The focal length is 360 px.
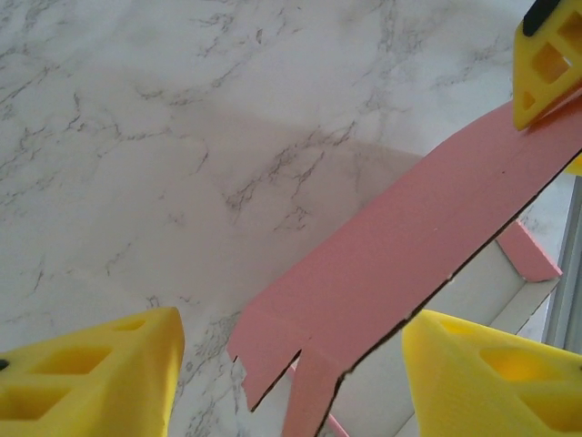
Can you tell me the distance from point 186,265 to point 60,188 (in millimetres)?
98

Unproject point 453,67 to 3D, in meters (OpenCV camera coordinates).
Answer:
(0.151, -0.138, 0.327)

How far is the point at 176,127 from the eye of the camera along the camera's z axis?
0.853 feet

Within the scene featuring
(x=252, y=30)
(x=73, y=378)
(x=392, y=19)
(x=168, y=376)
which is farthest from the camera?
(x=392, y=19)

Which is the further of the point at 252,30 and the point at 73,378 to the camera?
the point at 252,30

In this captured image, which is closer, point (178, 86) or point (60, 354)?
point (60, 354)

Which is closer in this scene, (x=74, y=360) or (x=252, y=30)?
(x=74, y=360)

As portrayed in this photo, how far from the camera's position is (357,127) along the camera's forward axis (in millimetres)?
291

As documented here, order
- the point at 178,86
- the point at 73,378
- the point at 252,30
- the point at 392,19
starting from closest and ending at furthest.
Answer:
the point at 73,378
the point at 178,86
the point at 252,30
the point at 392,19

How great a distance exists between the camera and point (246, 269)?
24.5cm

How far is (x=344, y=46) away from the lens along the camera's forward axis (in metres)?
0.31

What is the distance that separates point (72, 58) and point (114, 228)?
13.2 centimetres

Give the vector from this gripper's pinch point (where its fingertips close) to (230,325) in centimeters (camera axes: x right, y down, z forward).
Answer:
(-4.0, 4.2, 14.0)

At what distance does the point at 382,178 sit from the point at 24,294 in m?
0.26

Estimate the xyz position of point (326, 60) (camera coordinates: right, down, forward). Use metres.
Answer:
(0.031, -0.133, 0.301)

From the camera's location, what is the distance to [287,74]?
29.0 cm

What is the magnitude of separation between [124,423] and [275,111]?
0.25 metres

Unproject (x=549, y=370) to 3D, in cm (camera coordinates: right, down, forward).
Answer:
(4.6, 2.8, 6.3)

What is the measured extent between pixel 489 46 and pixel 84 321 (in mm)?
414

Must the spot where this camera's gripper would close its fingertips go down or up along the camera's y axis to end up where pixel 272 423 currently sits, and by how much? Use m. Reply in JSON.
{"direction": "down", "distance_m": 0.102}

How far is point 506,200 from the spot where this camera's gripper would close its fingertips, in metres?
0.07

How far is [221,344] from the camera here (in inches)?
9.08

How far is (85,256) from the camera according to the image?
0.23 meters

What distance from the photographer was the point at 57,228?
0.23 m

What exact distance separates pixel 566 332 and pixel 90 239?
0.36m

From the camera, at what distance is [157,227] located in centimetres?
24.0

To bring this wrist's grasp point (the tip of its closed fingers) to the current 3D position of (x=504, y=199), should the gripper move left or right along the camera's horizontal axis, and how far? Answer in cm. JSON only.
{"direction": "right", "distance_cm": 6.0}
